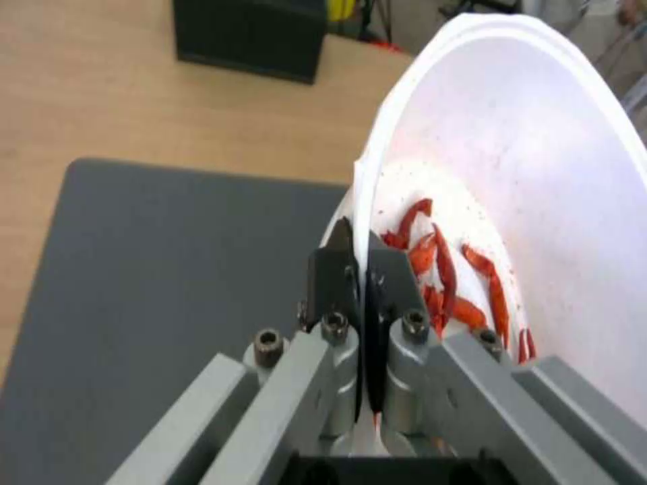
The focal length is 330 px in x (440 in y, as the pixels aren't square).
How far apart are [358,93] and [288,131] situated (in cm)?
16.3

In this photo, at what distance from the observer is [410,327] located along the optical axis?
9.2 centimetres

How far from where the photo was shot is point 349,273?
111 mm

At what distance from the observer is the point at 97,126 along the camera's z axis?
39.3 cm

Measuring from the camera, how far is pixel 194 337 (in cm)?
31.7

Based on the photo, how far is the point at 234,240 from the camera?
375 millimetres

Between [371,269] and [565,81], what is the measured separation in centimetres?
16.1

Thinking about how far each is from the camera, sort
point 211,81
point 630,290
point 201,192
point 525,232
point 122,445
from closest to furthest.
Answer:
point 630,290 < point 525,232 < point 122,445 < point 201,192 < point 211,81

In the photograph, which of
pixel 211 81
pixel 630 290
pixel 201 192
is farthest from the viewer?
pixel 211 81

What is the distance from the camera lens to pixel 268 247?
15.14 inches

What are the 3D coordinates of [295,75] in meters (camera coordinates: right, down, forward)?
(-0.042, -0.197, 0.516)

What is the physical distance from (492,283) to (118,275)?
33.3 centimetres

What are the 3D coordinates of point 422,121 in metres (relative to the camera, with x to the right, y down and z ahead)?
(0.060, -0.053, 0.193)

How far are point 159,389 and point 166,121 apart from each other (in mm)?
262

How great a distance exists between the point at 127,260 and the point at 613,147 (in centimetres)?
40.0

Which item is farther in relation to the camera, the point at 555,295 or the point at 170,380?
the point at 170,380

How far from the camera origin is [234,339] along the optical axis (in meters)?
0.327

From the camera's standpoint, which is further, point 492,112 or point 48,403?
point 48,403

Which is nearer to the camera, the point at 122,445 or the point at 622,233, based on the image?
the point at 622,233

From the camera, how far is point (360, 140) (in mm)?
514

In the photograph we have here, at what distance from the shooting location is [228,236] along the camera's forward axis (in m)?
0.376

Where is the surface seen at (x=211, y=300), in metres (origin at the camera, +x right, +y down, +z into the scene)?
(-0.114, 0.046, 0.337)

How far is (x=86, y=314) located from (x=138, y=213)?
0.096m
